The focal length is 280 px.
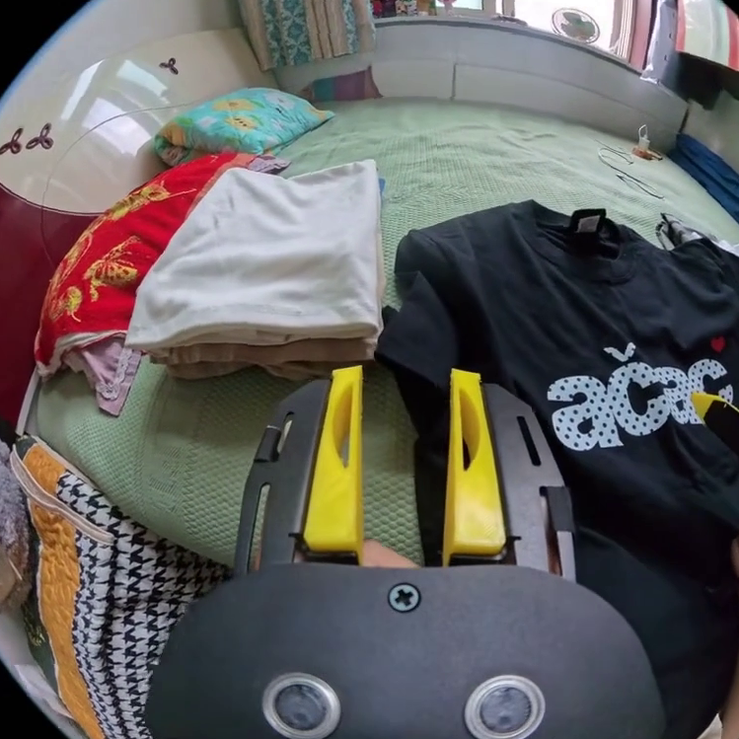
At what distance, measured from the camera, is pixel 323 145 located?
0.707m

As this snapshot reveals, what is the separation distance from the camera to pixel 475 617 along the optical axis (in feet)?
0.123

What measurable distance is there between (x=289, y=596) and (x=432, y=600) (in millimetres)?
30

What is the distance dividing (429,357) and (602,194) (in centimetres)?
63.6

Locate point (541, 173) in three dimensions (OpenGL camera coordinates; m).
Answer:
(0.376, 0.469, -0.471)

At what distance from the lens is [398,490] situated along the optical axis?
0.774 feet

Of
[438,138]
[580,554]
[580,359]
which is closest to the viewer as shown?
[580,554]

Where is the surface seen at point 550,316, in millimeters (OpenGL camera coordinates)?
(214, 68, -283)

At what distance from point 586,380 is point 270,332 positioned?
0.330 meters

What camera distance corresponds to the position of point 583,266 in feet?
1.013

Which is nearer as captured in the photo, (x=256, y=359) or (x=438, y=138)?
(x=256, y=359)

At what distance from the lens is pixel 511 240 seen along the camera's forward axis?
13.23 inches

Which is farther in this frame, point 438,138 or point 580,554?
point 438,138

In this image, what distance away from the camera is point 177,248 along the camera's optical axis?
0.949 feet

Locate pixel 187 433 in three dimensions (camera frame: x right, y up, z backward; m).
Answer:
(-0.219, -0.071, -0.290)

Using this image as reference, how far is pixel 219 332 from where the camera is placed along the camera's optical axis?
24.6cm

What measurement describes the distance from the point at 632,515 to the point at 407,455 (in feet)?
0.796

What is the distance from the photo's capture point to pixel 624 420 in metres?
0.213

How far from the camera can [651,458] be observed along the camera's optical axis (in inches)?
7.28

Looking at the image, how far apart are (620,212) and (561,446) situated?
1.840ft

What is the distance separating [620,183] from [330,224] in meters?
0.843

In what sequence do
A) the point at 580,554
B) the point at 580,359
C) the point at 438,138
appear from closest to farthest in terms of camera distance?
the point at 580,554 → the point at 580,359 → the point at 438,138

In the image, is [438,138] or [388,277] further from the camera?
[438,138]
